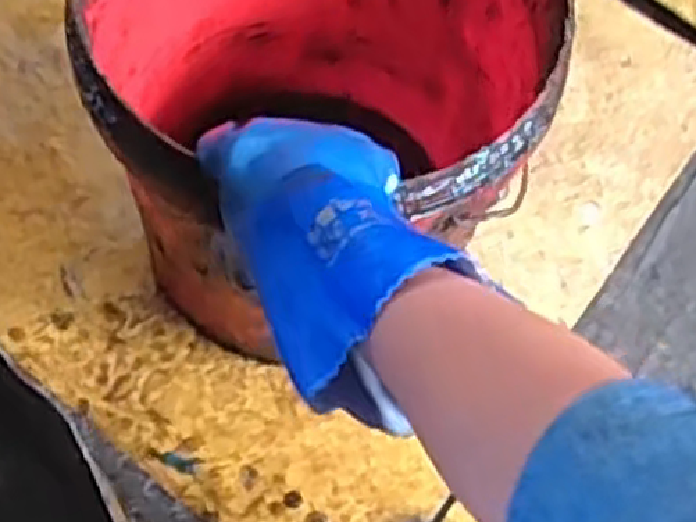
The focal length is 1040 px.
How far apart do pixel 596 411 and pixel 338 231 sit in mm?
178

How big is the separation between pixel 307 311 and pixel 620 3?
698 mm

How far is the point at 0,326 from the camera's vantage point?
847mm

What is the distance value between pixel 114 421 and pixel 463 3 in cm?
41.6

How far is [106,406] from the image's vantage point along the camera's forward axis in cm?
81.9

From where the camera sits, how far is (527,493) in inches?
12.53

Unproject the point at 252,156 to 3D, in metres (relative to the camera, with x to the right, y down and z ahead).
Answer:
(-0.049, -0.054, 0.532)

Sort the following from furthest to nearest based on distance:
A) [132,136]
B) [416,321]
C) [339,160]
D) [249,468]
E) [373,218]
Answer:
1. [249,468]
2. [132,136]
3. [339,160]
4. [373,218]
5. [416,321]

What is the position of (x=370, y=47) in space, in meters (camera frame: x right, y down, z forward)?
(0.019, -0.182, 0.884)

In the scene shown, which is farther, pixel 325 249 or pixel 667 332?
pixel 667 332

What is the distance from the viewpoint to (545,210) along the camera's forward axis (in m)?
0.93

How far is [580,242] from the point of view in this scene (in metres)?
0.92

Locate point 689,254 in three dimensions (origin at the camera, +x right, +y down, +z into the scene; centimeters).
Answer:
(30.5, -0.6, 92.3)

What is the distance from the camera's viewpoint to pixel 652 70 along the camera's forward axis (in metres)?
1.00

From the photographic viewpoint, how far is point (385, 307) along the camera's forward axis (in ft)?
1.41

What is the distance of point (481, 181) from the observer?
1.964 feet

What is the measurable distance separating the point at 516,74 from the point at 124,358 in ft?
1.25

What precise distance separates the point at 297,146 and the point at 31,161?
0.46 metres

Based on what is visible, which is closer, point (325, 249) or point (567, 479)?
point (567, 479)

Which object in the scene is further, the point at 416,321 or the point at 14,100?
the point at 14,100

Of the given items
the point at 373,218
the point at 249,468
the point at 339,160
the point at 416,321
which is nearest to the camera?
the point at 416,321

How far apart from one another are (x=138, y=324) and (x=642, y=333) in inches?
16.76

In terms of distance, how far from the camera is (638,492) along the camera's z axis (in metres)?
0.29
